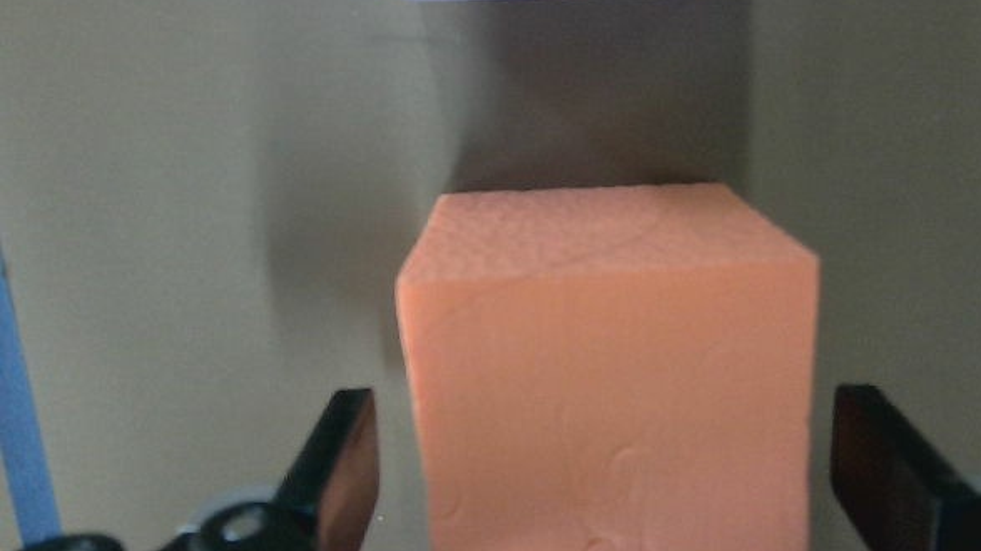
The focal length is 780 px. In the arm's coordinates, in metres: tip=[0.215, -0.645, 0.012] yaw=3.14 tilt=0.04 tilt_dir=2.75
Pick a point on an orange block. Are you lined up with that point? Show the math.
Orange block: pixel (607, 339)
Going straight down, the gripper lands at: (604, 405)
Offset right in the picture ≈ -0.003 m
Offset up in the picture ≈ 0.032 m
Picture right, in the arm's axes = (cos(yaw), sin(yaw)) = (cos(3.14), sin(3.14)) = (-1.000, 0.002)
Picture up, in the arm's axes = (-sin(yaw), cos(yaw)) = (-0.002, -1.000)
Move = offset right * picture right + offset up * picture up = -0.003 * (-1.000, 0.002) + 0.032 * (-0.002, -1.000) = (0.003, -0.032) m
Goal = tip + move = (0.215, -0.645) + (0.003, -0.032) = (0.218, -0.677) m
Distance to move = sqrt(0.003^2 + (-0.032)^2) = 0.032 m
Lined up (within 0.02 m)? 0.032 >= 0.02, so no
